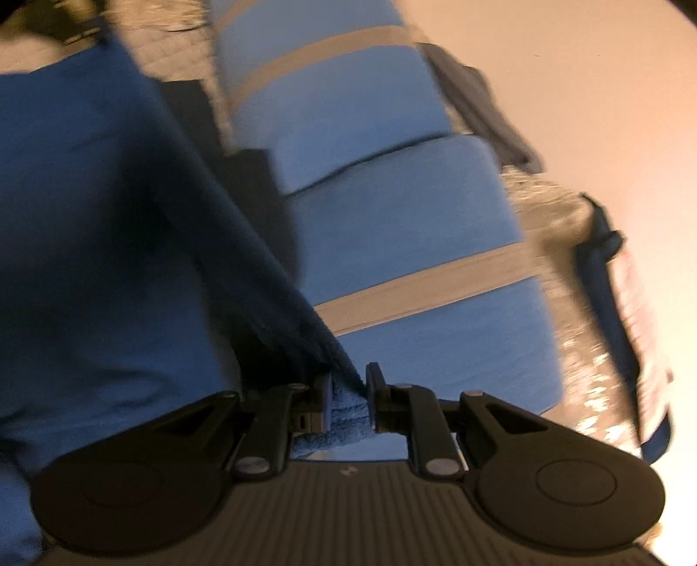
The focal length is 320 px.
<question>Estimate how far from the lens the surface at x=475, y=147 is.</question>
<answer>Somewhere near 38.4 cm.</answer>
<question>Check the photo: how much farther is the surface at x=343, y=324 than the surface at x=420, y=453?</question>
<answer>I'd say 34.1 cm.</answer>
<question>Work out which of the surface at x=339, y=274 and the surface at x=478, y=50 is closer to the camera.</question>
<answer>The surface at x=339, y=274.</answer>
